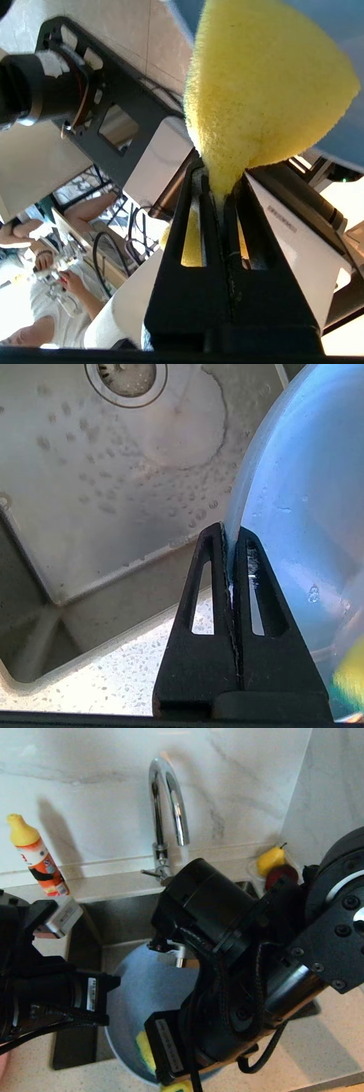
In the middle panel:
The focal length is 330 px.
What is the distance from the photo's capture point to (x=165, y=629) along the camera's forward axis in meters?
0.290

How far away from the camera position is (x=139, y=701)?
0.286 m

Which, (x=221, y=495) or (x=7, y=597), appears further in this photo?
(x=221, y=495)

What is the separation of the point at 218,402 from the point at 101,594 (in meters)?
0.342

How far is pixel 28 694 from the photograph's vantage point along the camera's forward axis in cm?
26.1

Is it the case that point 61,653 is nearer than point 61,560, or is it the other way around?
point 61,653

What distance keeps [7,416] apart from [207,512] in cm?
30.4

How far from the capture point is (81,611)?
16.28 inches

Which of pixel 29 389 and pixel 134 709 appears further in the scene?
pixel 29 389

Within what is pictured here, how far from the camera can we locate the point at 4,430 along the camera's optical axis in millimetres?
434

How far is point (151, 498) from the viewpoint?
19.30 inches

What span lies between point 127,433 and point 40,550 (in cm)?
20.6

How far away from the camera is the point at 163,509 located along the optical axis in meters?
0.495

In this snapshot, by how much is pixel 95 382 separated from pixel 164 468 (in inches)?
5.97

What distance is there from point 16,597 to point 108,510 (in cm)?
16.9

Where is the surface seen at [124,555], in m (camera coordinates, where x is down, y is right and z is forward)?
(0.014, -0.083, 0.478)

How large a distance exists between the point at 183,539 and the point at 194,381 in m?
0.244

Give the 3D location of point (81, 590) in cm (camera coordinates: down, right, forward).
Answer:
(6.2, -13.9, 46.2)

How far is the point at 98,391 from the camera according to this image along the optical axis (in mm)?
467

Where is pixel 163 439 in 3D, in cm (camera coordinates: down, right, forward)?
(-15.9, -2.8, 49.5)

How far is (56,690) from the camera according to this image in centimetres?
26.8
